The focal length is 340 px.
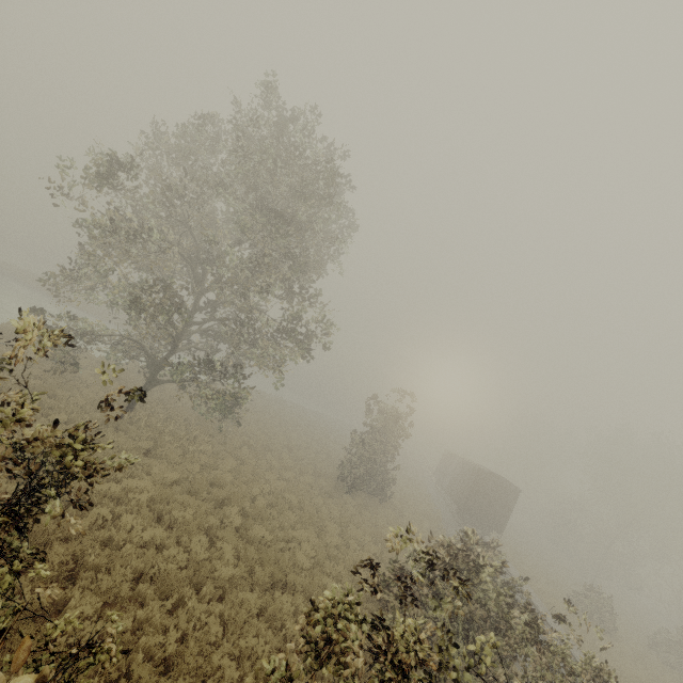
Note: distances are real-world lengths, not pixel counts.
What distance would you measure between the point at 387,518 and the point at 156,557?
590 inches

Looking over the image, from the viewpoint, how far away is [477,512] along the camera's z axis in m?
26.5

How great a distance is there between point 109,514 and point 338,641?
7567 mm

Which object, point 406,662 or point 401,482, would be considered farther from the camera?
point 401,482

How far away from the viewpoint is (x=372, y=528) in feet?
56.1

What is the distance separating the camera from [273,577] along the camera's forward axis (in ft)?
30.0

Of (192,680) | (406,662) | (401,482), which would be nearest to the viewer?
(406,662)

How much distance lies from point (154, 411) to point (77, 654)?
652 inches

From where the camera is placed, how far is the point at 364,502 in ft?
69.9

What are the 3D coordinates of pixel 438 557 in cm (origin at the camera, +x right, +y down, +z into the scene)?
(120, 268, 423)

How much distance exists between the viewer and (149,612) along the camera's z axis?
6531 mm

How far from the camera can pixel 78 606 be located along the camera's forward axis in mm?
5926

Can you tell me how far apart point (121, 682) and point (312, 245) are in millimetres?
14801

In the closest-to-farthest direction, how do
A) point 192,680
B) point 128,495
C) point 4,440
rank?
point 4,440
point 192,680
point 128,495

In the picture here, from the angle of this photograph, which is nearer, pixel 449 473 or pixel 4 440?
pixel 4 440

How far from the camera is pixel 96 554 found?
7426 mm

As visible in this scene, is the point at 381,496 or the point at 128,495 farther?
the point at 381,496

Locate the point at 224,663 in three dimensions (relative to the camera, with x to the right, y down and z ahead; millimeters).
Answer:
(-2060, 5672, 6020)

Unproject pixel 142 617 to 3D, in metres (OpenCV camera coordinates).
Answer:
(-3.78, 5.24, 6.48)

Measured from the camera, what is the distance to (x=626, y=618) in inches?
1107

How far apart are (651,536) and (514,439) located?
27546 mm
